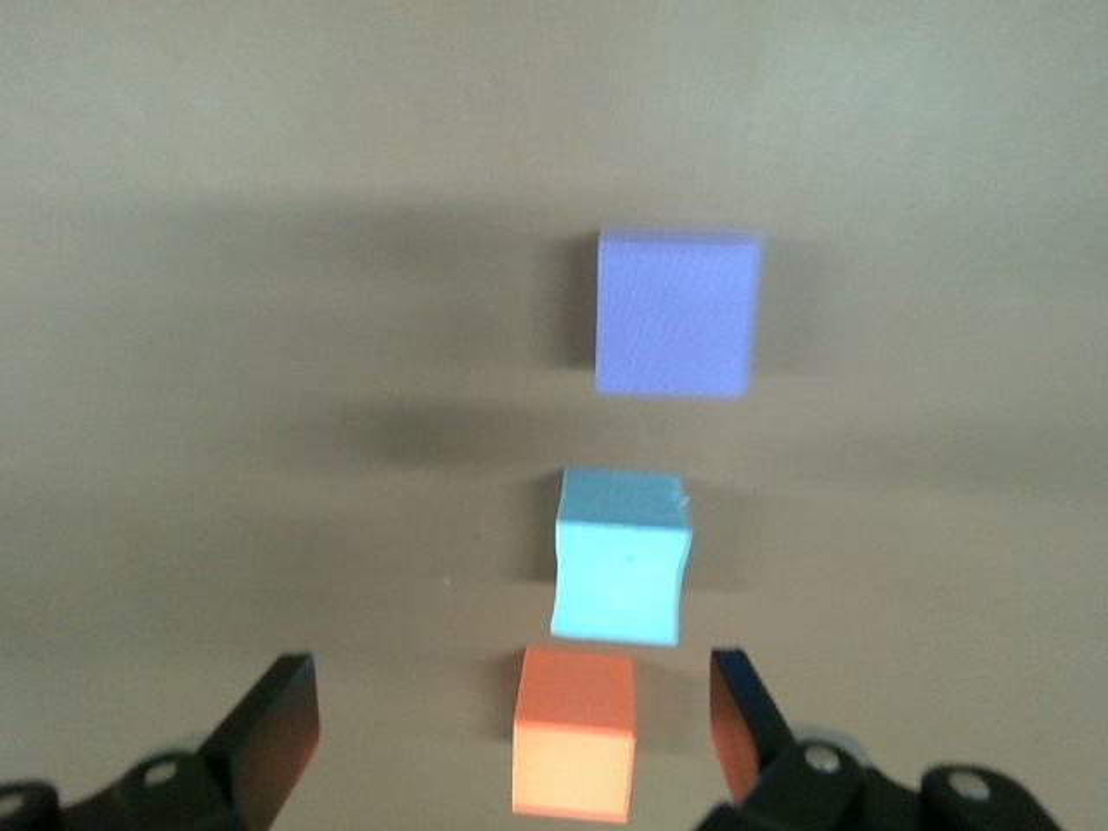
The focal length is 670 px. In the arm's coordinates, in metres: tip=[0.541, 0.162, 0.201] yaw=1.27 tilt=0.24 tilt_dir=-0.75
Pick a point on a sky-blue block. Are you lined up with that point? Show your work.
Sky-blue block: at (620, 528)
Going straight down, the gripper lands at: (573, 412)
Offset right in the picture ≈ 0.025 m
Offset up in the picture ≈ -0.036 m
Picture right, in the arm's axes = (cos(yaw), sin(yaw)) = (cos(1.27), sin(1.27)) = (0.296, 0.955)
Picture up, in the arm's axes = (-sin(yaw), cos(yaw)) = (-0.955, 0.296)
Move = offset right × picture right + offset up × picture up = 0.025 × (0.296, 0.955) + (-0.036) × (-0.955, 0.296) = (0.042, 0.013) m
New position = tip + move = (0.541, 0.162) + (0.042, 0.013) = (0.583, 0.175) m
Distance to move = √(0.042² + 0.013²) = 0.044 m
Lined up (within 0.02 m)? 0.044 ≥ 0.02, so no
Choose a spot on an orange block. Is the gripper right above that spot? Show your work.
Orange block: at (575, 705)
Going straight down, the gripper lands at: (573, 412)
Offset right in the picture ≈ 0.003 m
Offset up in the picture ≈ -0.161 m
Picture right, in the arm's axes = (cos(yaw), sin(yaw)) = (cos(1.27), sin(1.27)) = (0.296, 0.955)
Picture up, in the arm's axes = (-sin(yaw), cos(yaw)) = (-0.955, 0.296)
Move = offset right × picture right + offset up × picture up = 0.003 × (0.296, 0.955) + (-0.161) × (-0.955, 0.296) = (0.155, -0.045) m
New position = tip + move = (0.541, 0.162) + (0.155, -0.045) = (0.696, 0.117) m
Distance to move = √(0.155² + (-0.045)²) = 0.161 m
Lined up (within 0.02 m)? 0.161 ≥ 0.02, so no
